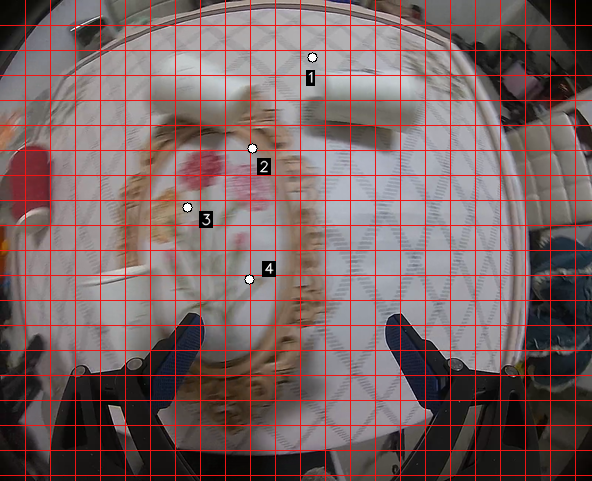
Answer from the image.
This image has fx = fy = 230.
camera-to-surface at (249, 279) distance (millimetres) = 199
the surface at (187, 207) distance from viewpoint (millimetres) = 196
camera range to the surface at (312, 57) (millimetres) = 215
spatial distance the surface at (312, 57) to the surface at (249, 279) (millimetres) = 282
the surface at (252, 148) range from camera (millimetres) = 204
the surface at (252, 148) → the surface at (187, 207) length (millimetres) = 85
